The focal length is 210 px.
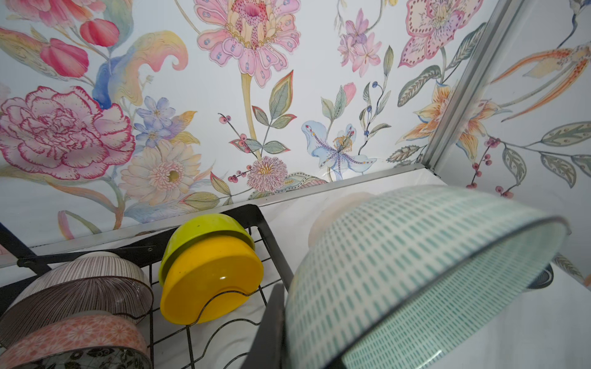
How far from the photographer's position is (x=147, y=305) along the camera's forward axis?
24.7 cm

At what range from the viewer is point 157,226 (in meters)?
0.40

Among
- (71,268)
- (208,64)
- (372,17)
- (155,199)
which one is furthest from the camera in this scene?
(155,199)

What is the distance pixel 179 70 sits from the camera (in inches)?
11.87

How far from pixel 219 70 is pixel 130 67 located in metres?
0.12

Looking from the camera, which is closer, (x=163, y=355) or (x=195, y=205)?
(x=163, y=355)

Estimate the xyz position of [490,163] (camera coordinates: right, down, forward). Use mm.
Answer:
(455, -35, 475)

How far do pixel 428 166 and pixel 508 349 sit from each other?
419 mm

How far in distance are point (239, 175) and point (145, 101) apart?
19.2cm

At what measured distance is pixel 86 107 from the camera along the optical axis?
28.7 cm

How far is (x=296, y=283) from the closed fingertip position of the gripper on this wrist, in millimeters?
24

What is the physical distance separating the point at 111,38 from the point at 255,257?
310 millimetres

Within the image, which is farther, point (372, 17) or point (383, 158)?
point (383, 158)

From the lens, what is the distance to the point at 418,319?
0.373 feet

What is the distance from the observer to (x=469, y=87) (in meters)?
0.47

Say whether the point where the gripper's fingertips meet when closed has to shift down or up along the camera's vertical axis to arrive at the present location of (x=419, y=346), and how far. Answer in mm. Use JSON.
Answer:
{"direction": "down", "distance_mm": 33}

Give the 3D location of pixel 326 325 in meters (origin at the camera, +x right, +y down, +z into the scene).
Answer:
(0.009, 0.035, 0.053)

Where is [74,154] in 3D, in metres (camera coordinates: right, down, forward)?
(-0.328, -0.035, 0.310)

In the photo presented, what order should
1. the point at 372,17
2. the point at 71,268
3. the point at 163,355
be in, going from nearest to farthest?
the point at 71,268
the point at 163,355
the point at 372,17

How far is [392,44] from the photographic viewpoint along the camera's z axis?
38.6 centimetres

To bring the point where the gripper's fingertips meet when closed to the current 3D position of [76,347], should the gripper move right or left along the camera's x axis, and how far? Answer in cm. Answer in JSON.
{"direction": "left", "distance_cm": 15.6}

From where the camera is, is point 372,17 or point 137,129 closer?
point 137,129

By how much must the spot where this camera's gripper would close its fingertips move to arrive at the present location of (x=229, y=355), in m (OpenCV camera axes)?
(-0.068, 0.129, 0.132)

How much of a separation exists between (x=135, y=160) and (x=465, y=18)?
0.65 meters

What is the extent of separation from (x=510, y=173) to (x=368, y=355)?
554 mm

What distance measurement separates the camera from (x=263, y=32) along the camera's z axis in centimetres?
31.0

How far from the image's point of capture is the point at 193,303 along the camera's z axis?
0.25 metres
